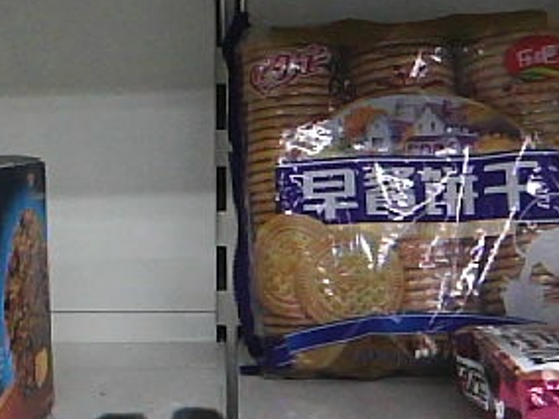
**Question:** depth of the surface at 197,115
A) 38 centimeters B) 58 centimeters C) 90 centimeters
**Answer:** B)

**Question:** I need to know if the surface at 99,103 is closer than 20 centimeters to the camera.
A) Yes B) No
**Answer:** B)

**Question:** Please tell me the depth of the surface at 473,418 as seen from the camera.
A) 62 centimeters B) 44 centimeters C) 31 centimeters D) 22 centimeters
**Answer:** B)

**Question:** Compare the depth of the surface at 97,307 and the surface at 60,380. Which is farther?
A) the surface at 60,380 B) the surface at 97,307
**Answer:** B)

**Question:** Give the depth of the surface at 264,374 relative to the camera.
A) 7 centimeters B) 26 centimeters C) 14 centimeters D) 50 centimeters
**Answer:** D)

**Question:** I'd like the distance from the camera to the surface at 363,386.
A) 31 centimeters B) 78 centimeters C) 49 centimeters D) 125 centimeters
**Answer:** C)

